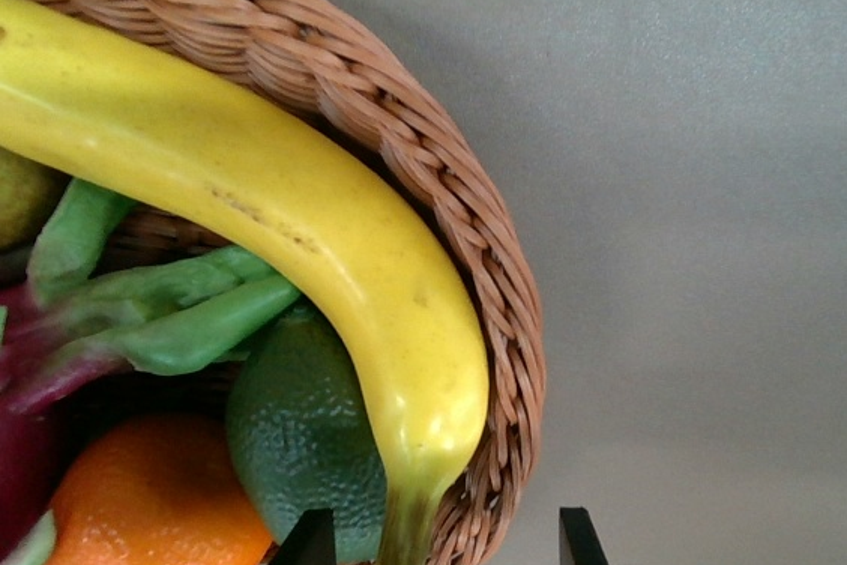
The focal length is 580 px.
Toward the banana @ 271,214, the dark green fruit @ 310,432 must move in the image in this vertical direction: up.
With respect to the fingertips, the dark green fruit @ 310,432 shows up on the left side of the frame.
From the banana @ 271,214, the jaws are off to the right as seen in the photo.
